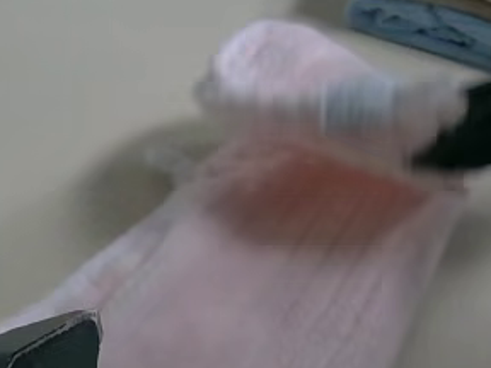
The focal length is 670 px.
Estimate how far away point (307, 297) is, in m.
0.263
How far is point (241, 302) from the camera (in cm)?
25.5
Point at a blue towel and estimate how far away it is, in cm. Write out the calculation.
Position in the image: (437, 29)
Opposite edges: (445, 57), (455, 10)
Size in pixels = √((455 − 445)² + (57 − 10)²) = 48 px
Physical size ≈ 3.5 cm
Depth = focal length × physical size ÷ size in pixels = 670 × 3.5 ÷ 48 = 48.9 cm
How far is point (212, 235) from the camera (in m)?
0.281
